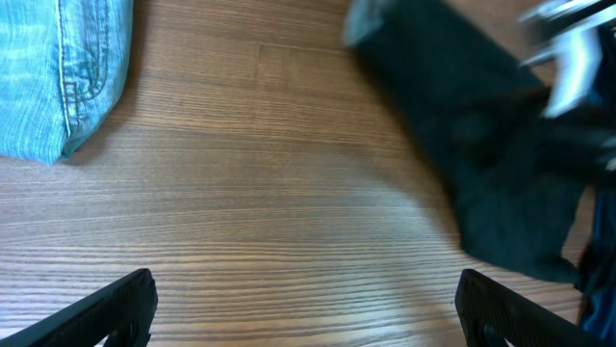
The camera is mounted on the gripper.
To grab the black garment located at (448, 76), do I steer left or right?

Right

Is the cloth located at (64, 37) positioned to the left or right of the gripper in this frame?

Left

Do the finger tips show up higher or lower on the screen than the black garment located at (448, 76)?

Lower

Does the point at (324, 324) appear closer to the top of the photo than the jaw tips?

No

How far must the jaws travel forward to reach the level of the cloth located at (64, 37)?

200mm

